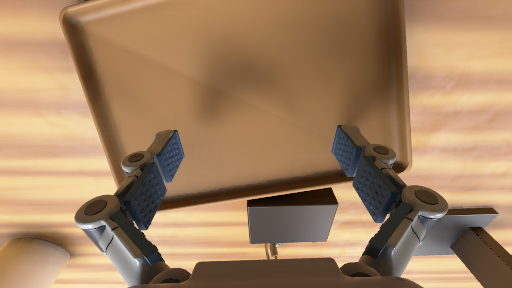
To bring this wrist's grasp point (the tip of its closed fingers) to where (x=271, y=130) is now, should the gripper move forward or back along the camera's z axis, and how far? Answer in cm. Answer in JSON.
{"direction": "forward", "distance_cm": 2.2}

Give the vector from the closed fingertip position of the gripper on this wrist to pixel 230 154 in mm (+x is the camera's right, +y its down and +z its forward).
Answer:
(-23, 12, 28)

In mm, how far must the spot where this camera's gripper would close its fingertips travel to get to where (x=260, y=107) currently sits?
33

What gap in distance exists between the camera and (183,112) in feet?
0.537

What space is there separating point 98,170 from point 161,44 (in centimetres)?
19.1

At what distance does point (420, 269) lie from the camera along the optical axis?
419 millimetres

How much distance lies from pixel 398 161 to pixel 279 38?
0.134 m

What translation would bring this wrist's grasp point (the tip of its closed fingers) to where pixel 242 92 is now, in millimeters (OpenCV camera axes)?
(-12, -38, 18)

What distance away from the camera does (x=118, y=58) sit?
0.519 ft

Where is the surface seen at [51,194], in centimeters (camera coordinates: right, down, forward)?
(-27.8, 6.9, 27.1)

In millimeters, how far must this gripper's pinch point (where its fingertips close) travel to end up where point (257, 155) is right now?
30

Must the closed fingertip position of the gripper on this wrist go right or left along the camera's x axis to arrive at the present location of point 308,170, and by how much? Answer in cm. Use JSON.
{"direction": "right", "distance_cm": 4.3}

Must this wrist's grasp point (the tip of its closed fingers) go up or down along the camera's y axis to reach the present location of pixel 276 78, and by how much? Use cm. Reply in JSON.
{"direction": "up", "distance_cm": 4.8}

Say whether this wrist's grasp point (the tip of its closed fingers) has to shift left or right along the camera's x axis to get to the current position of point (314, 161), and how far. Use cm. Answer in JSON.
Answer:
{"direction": "right", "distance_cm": 4.7}

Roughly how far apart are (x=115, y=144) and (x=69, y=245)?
12.38 inches

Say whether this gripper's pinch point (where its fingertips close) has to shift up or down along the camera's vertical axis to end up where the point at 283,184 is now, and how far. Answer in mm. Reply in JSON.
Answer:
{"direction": "down", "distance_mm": 37}

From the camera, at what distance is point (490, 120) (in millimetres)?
220

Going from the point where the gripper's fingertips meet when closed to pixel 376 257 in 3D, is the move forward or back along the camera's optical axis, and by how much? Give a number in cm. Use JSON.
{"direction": "back", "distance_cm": 7.3}

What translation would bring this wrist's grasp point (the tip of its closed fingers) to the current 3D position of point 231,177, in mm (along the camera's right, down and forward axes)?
(-22, 32, 32)

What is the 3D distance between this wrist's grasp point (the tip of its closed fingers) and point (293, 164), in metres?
0.045
